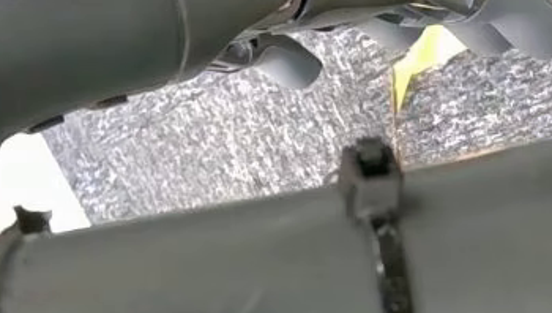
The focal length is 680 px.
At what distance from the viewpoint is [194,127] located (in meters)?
0.908

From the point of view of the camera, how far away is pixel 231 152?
882 millimetres

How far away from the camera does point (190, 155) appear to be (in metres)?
0.934

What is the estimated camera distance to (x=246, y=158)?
868mm

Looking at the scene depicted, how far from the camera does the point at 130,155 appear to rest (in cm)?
101.3

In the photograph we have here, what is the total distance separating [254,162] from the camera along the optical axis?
2.826ft

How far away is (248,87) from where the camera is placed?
82.7 centimetres

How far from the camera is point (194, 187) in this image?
0.951m
